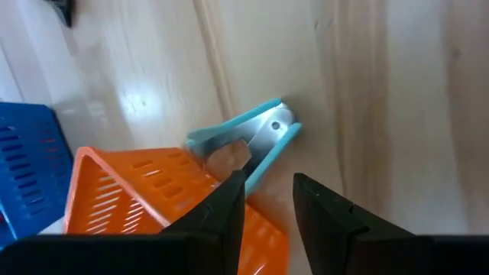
Operator: Which direction, right or left, would a robot push the orange basket near column 138, row 187 to get it to the blue basket near column 36, row 160?
A) right B) left
Robot: B)
Operator: Is the orange basket near column 138, row 187 a place that the blue basket near column 36, row 160 reaches by moving closer to the camera or farther from the camera?
A) farther B) closer
Robot: B)
